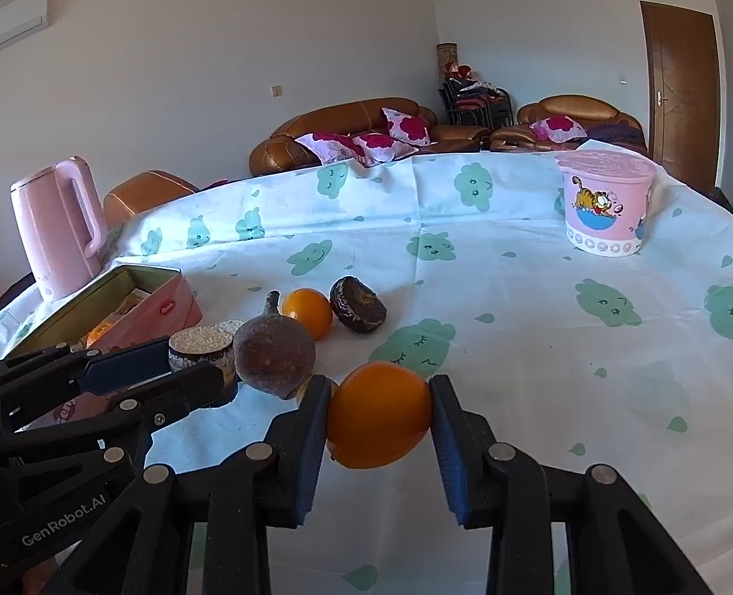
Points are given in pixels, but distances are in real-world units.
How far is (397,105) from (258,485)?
351.9cm

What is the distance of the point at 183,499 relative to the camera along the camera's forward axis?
0.208ft

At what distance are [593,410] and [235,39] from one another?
296.5 centimetres

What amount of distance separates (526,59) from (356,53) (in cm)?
194.1

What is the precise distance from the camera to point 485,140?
3.007 metres

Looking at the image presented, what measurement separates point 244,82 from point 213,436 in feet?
9.159

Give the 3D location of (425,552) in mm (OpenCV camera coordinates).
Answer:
(23, 102, 111)

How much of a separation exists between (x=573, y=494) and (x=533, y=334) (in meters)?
0.158

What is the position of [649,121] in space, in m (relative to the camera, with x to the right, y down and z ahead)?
(2.941, -1.845, 2.393)

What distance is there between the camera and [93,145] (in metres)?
1.563

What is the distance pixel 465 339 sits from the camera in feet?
0.706

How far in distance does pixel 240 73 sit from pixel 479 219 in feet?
8.688

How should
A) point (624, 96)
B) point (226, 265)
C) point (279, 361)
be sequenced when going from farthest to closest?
1. point (624, 96)
2. point (226, 265)
3. point (279, 361)

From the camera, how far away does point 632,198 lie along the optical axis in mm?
228

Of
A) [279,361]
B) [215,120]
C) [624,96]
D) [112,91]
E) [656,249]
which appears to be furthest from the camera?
[624,96]

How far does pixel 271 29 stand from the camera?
7.071ft

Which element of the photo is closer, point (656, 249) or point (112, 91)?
point (656, 249)

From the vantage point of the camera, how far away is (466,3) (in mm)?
2991

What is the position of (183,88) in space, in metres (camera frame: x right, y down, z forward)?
(-1.295, -1.458, 1.887)

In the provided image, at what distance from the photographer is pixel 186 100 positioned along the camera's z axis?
1.934 metres

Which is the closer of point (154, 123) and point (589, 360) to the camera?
point (589, 360)

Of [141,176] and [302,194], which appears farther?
[141,176]

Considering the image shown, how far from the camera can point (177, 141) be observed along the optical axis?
199.8 centimetres
